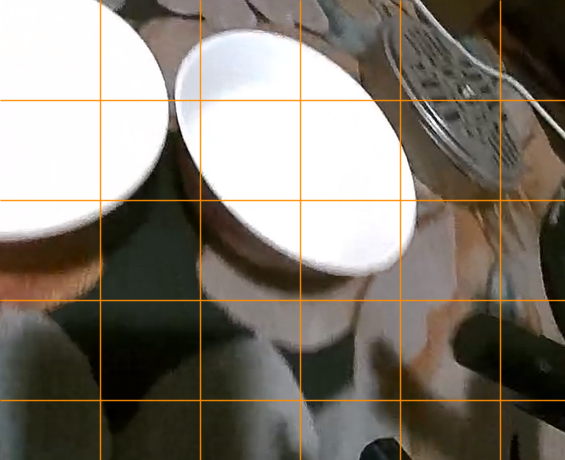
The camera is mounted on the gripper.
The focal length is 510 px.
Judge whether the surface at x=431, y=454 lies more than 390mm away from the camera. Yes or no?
No
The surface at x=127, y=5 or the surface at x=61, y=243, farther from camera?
The surface at x=127, y=5
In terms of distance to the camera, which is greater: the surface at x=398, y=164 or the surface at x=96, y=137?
The surface at x=398, y=164
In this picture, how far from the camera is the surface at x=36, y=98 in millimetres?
Around 167mm
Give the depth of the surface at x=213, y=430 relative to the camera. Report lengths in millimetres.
Around 175mm
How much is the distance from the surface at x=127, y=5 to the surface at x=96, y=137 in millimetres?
Around 126mm
